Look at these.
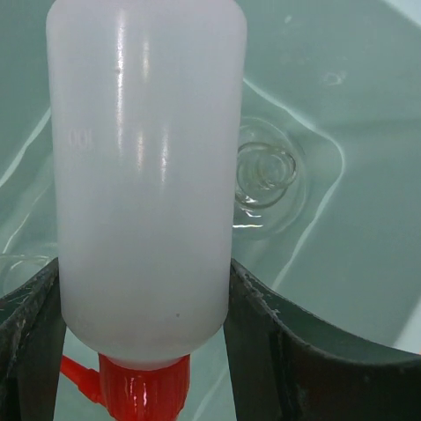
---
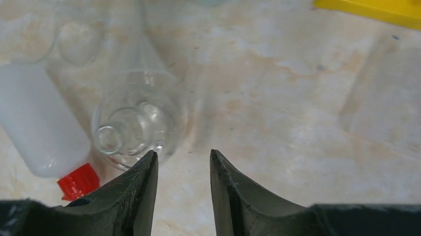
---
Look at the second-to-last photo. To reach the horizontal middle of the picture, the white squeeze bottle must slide right.
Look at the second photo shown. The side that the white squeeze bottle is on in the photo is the left.
